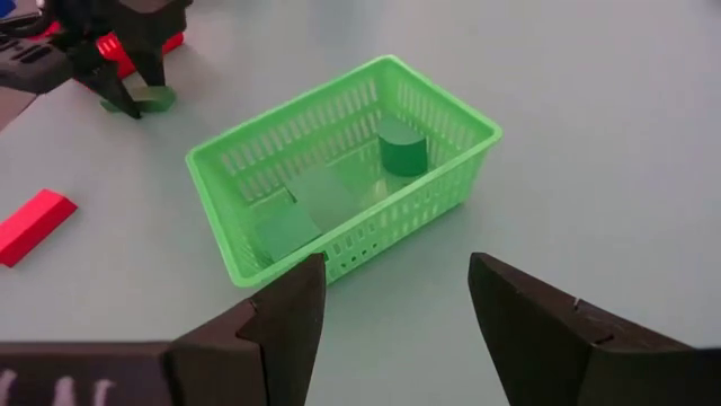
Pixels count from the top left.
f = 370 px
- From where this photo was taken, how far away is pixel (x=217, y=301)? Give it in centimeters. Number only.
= 21.9
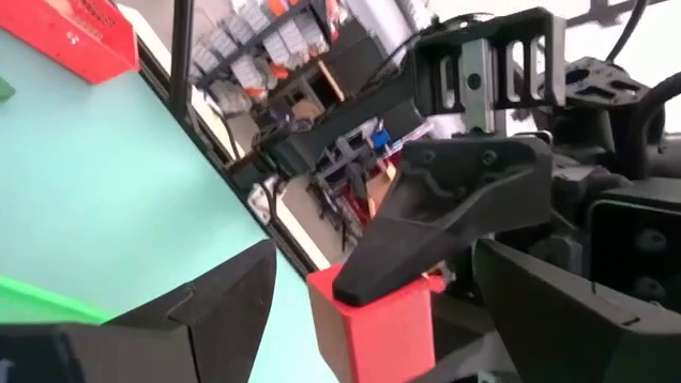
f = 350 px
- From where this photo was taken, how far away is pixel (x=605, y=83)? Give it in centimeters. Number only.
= 19.1
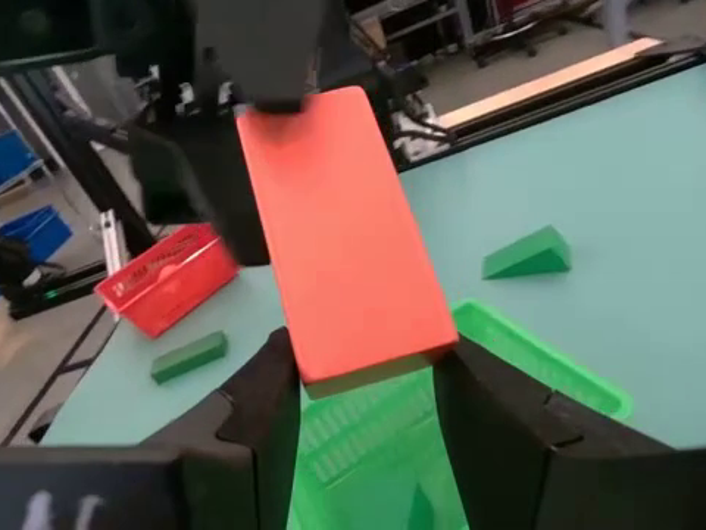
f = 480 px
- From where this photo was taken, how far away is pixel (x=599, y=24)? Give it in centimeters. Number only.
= 320.0
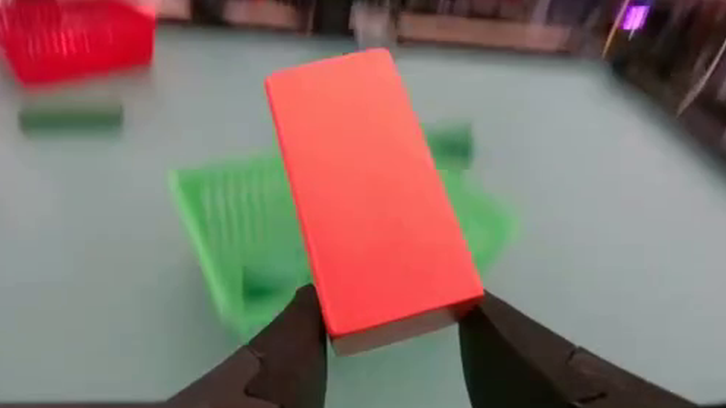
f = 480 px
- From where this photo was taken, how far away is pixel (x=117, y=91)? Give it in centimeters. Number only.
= 43.5
